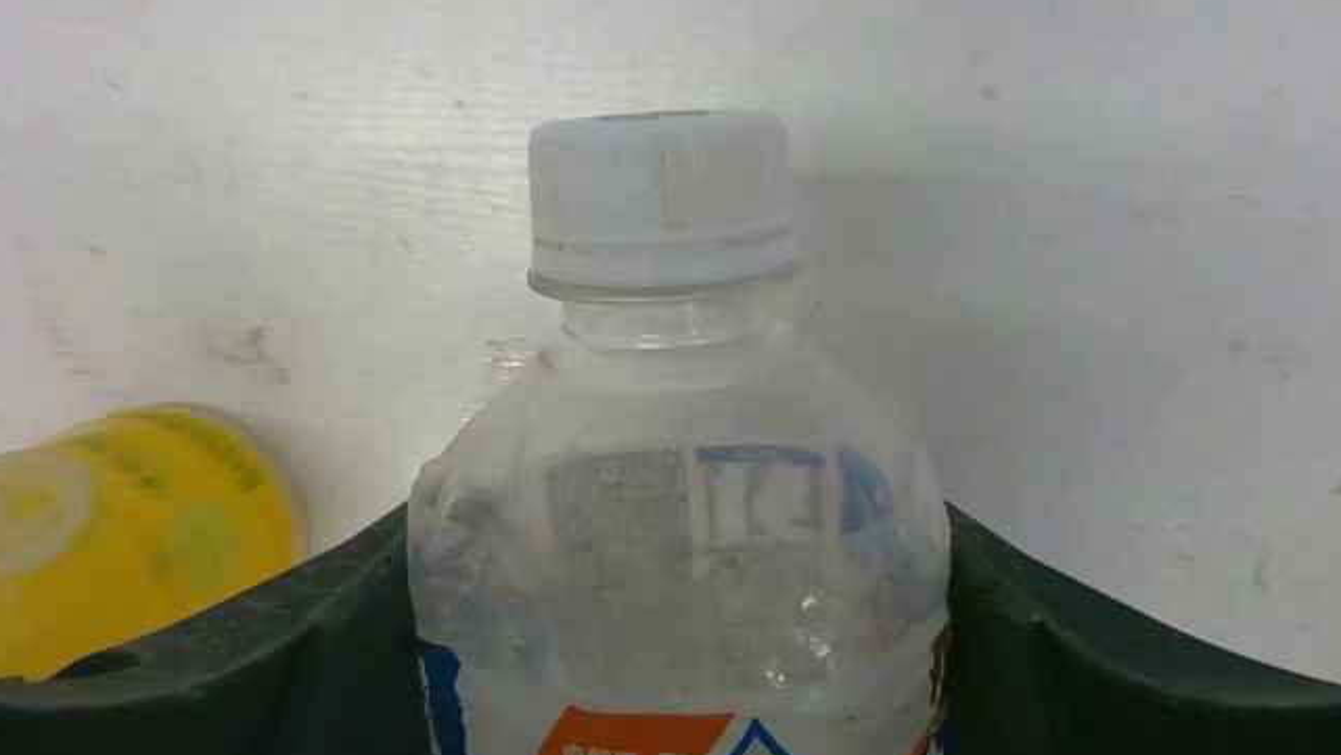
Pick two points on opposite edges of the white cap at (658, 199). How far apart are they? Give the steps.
Real size ≈ 2.2 cm
Edges: (654, 113), (664, 292)
Size in pixels = √((664 - 654)² + (292 - 113)²) = 179 px
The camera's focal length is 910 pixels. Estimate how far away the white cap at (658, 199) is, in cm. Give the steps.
Distance from the camera = focal length · real size / size in pixels = 910 · 2.2 / 179 = 11.2 cm
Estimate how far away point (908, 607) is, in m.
0.105
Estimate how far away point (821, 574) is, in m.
0.101
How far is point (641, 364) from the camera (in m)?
0.113
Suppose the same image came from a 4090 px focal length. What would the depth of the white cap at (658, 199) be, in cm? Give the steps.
Distance from the camera = focal length · real size / size in pixels = 4090 · 2.2 / 179 = 50.3 cm
